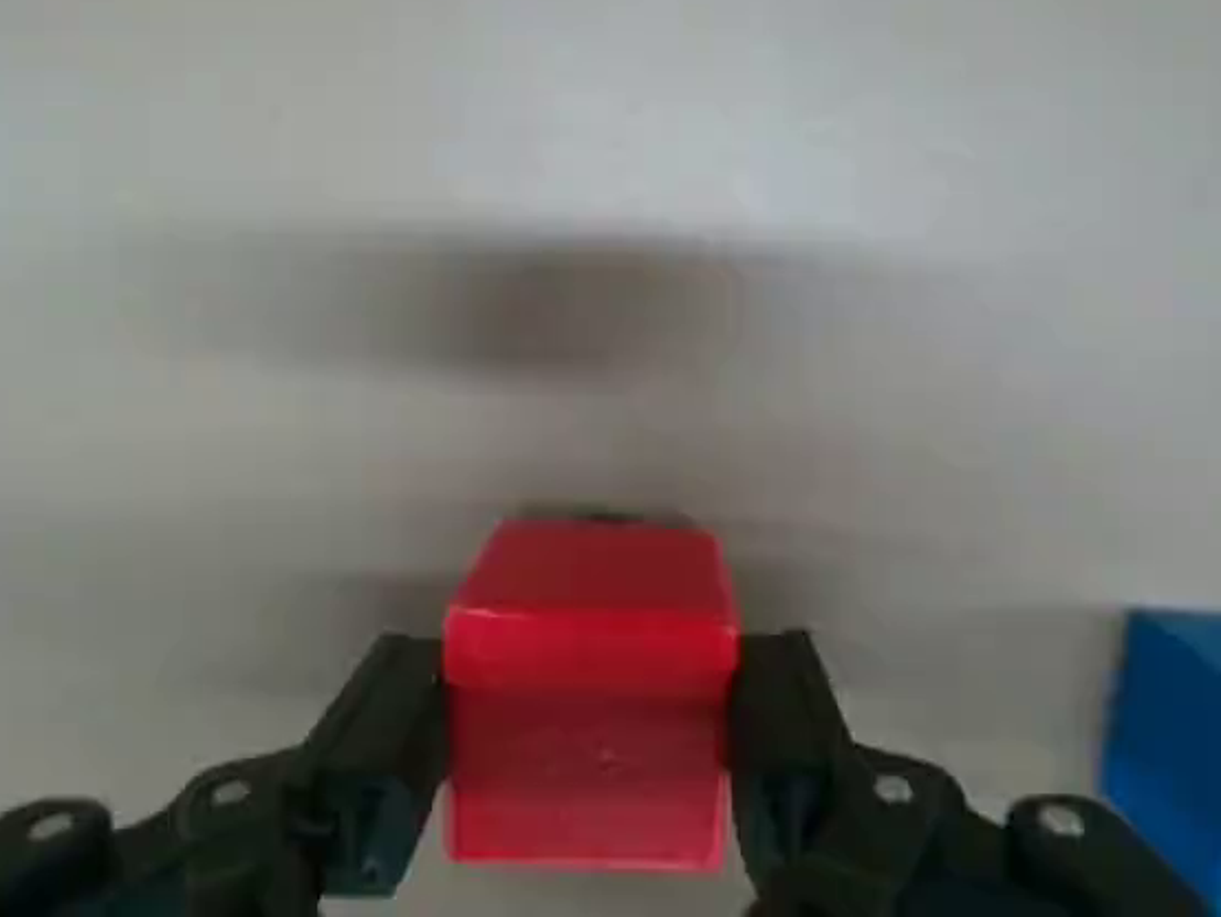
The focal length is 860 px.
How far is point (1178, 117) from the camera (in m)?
0.187
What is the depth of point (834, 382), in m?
0.197
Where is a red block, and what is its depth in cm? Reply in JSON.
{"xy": [591, 631], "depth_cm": 12.5}
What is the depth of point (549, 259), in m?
0.190
